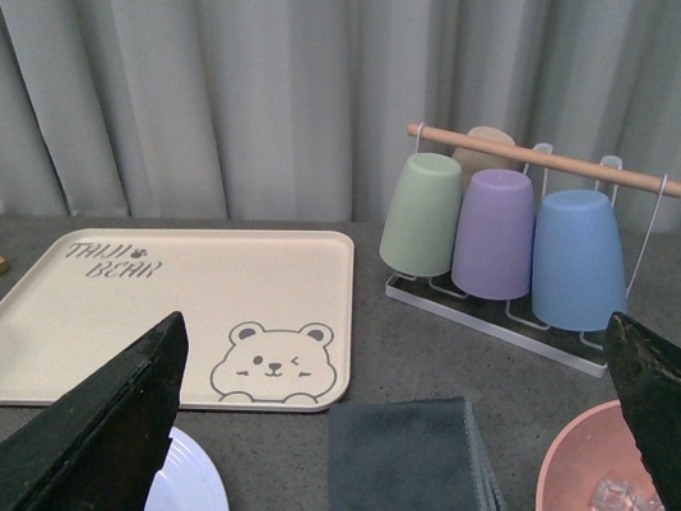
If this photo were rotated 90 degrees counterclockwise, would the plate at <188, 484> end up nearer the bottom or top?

Bottom.

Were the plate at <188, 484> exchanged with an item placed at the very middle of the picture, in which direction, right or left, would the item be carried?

Left.

